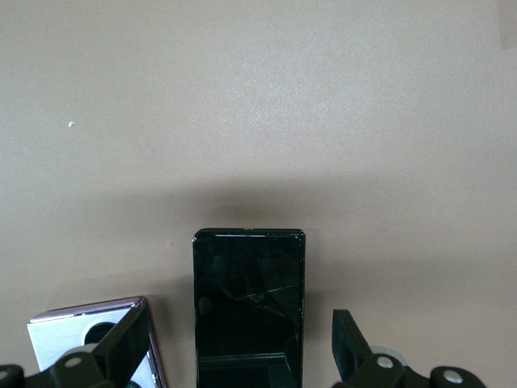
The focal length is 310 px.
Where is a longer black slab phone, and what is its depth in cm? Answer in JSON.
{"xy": [248, 270], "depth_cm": 19.6}
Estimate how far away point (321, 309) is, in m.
0.21
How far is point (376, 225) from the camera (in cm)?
20.2
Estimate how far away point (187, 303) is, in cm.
21.2
